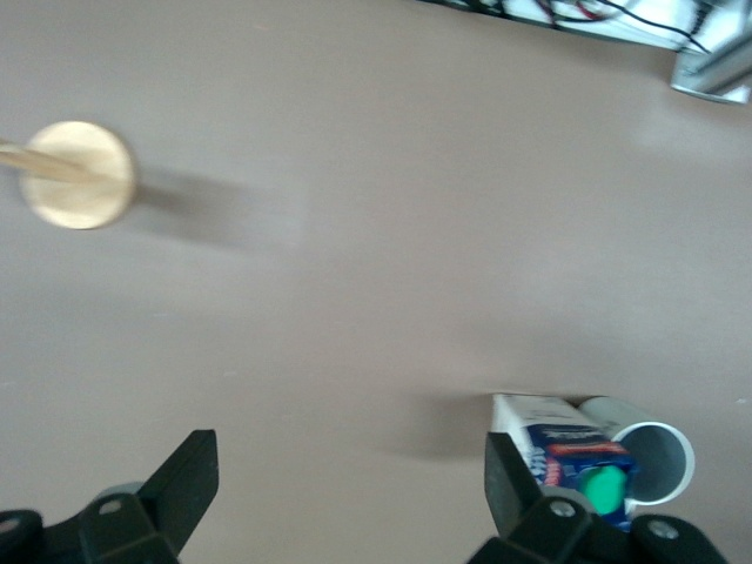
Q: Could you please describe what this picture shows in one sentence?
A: A slightly blurry view from above shows black gripper fingers over a plain greyish-beige surface, with a carton beside a white cylinder, a round wooden piece with a rod, and some wires at the top edge.
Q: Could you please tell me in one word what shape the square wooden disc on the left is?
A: Round
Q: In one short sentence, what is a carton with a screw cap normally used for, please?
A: It is normally used for holding and pouring a drink or other liquid.
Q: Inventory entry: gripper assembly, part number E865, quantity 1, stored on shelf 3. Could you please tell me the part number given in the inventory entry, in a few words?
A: Part number E865
Q: Is the carton at (578, 461) less than 6 inches from where the fingers end? True or false?
A: False.
Q: In the left-right direction, how far is the point at (651, 461) from the fingers? Reply in plain English.
A: Roughly 10.9 inches right for the point at (651, 461).
